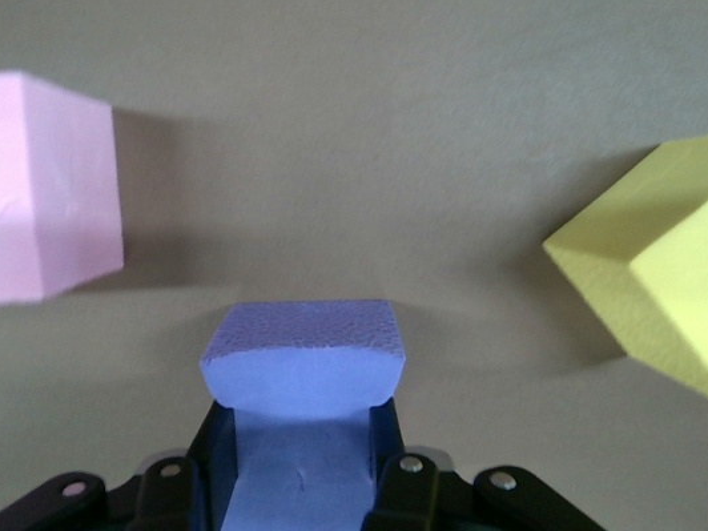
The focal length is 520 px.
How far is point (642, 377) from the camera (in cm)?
20.8
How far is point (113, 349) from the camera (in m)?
0.203
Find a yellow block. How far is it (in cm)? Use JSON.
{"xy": [660, 253], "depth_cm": 14.4}
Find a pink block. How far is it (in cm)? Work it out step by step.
Position in the image: (16, 212)
Edges: (6, 72), (16, 301)
Apparent span = √((16 − 6)² + (301 − 72)²) = 229 px
Physical span ≈ 6.2 cm
Distance from the camera = focal length × physical span ÷ apparent span = 520 × 6.2 ÷ 229 = 14.1 cm
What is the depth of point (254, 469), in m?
0.144
